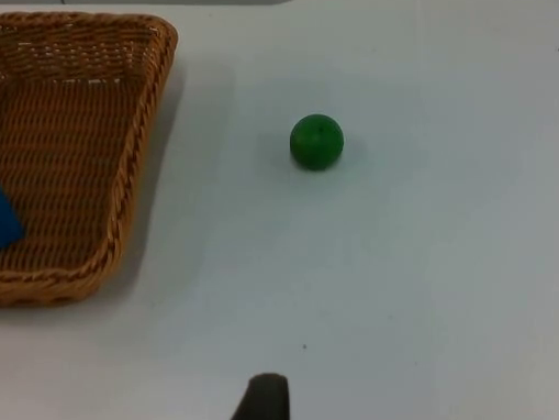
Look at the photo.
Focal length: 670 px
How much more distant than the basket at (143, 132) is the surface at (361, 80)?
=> The surface at (361, 80) is farther from the camera than the basket at (143, 132) by 12.3 cm.
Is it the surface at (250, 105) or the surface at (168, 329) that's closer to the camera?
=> Between the surface at (250, 105) and the surface at (168, 329), the one that comes first in depth is the surface at (168, 329).
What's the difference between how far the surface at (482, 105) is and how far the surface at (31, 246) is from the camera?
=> The front-to-back separation from the surface at (31, 246) back to the surface at (482, 105) is 10.7 cm.
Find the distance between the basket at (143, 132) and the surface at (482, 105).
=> The basket at (143, 132) and the surface at (482, 105) are 29.8 cm apart.
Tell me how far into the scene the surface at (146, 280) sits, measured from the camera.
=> The distance from the camera to the surface at (146, 280) comes out to 48.4 cm.
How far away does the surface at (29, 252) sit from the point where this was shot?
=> In camera coordinates, the surface at (29, 252) has a depth of 48.8 cm.
